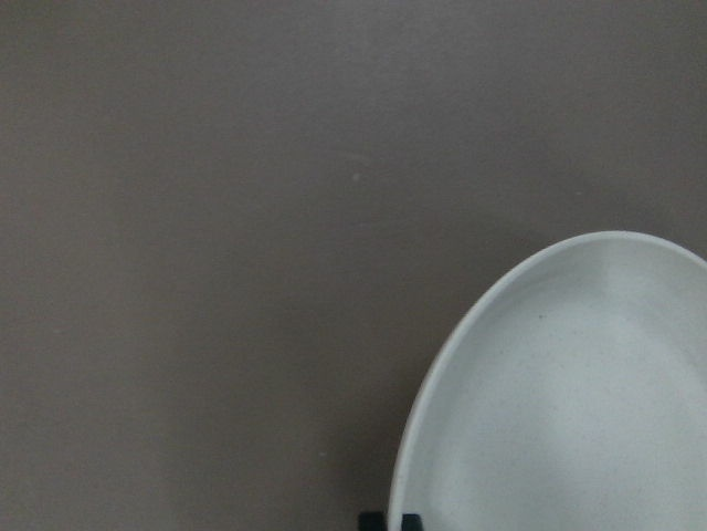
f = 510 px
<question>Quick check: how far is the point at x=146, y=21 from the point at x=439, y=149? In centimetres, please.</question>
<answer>about 14.6 cm</answer>
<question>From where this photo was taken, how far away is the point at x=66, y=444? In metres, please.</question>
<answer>about 0.188 m</answer>
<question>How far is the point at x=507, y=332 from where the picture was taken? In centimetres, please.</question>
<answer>about 20.0 cm</answer>
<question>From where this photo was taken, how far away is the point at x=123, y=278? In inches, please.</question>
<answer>about 7.9 in</answer>
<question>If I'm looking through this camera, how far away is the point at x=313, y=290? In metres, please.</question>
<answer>about 0.231 m</answer>
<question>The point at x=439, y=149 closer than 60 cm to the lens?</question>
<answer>yes</answer>
